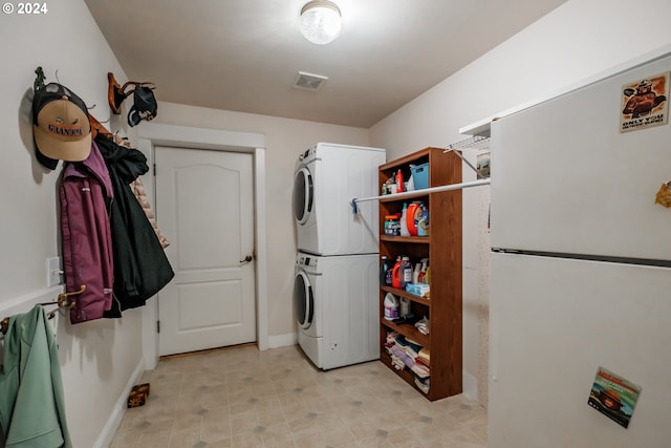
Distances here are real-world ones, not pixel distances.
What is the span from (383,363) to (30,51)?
2.96 metres

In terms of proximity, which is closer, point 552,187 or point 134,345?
point 552,187

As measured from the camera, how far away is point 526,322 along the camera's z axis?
1.05 metres

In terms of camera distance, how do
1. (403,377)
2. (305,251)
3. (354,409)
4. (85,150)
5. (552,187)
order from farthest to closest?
(305,251) > (403,377) > (354,409) > (85,150) > (552,187)

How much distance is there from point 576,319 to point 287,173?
8.83 ft

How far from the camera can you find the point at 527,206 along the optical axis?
1056 millimetres

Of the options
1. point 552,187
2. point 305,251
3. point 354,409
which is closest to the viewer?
point 552,187

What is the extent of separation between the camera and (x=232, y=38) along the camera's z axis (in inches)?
69.9

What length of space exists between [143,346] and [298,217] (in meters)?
1.81

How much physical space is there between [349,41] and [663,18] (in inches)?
57.4

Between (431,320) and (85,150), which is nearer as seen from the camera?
(85,150)

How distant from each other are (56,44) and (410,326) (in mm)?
2734

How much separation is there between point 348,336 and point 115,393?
1708 mm

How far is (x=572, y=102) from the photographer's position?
916 mm

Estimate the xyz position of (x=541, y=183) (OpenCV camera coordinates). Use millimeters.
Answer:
(724, -144, 1007)

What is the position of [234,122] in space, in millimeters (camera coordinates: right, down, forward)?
(-1028, -1033, 2912)

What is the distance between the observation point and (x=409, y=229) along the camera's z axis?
7.61 ft

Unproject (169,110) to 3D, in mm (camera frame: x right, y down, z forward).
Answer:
(-1560, -1063, 2691)

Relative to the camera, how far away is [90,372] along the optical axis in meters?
1.49

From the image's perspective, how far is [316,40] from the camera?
156 centimetres

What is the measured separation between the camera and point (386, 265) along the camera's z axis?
104 inches

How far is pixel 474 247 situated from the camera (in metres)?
2.10

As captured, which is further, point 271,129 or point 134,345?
point 271,129
